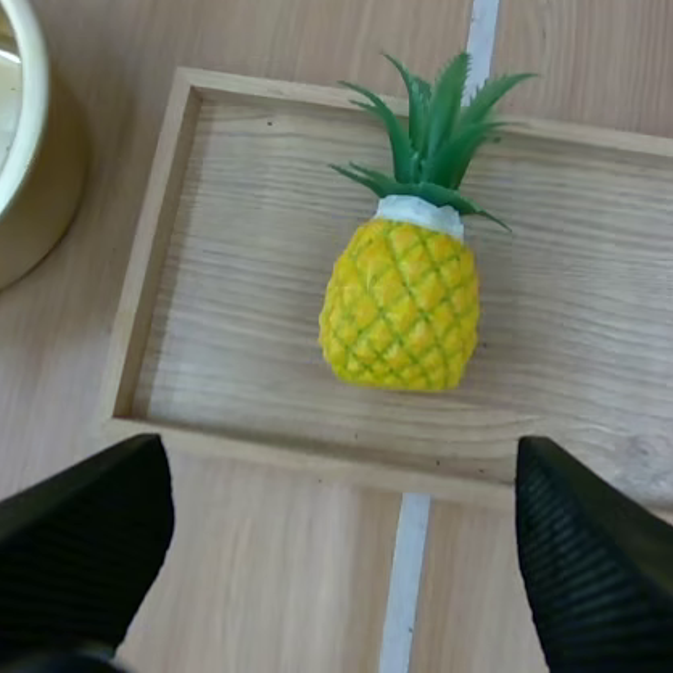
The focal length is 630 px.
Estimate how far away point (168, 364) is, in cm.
26.5
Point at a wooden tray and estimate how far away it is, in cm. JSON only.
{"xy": [625, 295], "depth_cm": 26.5}
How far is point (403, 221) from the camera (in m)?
0.222
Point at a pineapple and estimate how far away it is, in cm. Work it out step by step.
Location: (400, 314)
Edge pixels: (384, 387), (437, 77)
Apparent size = √((437 − 384)² + (387 − 77)²) = 314 px
Actual size ≈ 11.0 cm
Depth = focal length × actual size ÷ apparent size = 630 × 11.0 ÷ 314 = 22.1 cm
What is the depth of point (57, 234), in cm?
27.5
